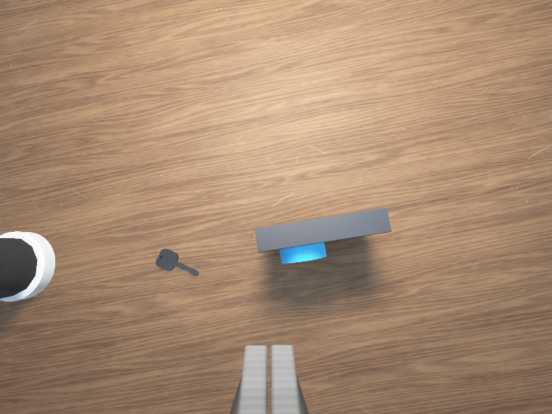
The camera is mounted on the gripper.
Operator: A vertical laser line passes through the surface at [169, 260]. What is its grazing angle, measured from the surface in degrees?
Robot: 90°
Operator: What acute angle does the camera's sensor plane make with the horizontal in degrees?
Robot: 7°
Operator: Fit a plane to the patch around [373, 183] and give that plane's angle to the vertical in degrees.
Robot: 90°
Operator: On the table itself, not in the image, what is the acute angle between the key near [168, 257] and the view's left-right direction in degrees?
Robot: 24°
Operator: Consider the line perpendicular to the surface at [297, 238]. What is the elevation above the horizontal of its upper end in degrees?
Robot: 90°
